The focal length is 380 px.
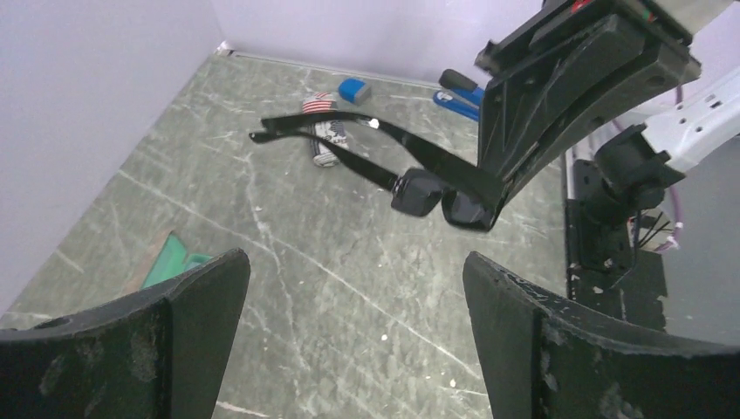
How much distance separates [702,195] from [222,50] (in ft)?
3.033

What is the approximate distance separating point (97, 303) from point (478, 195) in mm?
513

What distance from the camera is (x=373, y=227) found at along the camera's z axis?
55.5cm

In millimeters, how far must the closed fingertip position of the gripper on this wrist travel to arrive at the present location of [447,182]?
95

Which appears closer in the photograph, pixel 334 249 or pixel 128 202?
pixel 334 249

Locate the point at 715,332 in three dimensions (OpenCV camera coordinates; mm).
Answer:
(434, 151, 468)

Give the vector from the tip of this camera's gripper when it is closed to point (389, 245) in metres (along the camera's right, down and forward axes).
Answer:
(0.035, 0.031, 0.389)

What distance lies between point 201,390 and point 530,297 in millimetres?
95

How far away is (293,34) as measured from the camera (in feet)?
2.522

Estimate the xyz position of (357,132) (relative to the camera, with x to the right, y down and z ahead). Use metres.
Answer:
(-0.021, -0.140, 0.662)

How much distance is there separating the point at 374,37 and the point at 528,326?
74.2 cm

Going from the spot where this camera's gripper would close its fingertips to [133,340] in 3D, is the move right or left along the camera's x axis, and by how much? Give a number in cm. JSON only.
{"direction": "left", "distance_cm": 4.2}

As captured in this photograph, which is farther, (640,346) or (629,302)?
(629,302)

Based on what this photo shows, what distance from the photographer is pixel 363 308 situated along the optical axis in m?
0.487

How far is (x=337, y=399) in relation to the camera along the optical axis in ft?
1.408

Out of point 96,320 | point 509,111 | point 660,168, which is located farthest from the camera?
point 660,168

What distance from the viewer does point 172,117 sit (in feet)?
2.233

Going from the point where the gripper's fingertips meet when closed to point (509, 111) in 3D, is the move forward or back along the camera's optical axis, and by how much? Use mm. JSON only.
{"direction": "forward", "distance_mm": 90}

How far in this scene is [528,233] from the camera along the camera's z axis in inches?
21.64

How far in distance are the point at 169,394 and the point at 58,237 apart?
595 millimetres

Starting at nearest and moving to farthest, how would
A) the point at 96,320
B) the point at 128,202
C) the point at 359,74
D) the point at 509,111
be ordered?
the point at 96,320
the point at 509,111
the point at 128,202
the point at 359,74

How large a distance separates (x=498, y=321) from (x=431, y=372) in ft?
1.232

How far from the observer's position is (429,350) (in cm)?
45.9

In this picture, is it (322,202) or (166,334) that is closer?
(166,334)

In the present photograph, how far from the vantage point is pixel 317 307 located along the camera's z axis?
0.488 m

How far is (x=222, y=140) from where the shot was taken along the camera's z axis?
649 mm

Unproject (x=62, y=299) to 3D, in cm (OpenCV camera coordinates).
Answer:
(-40.4, 11.6, 49.1)
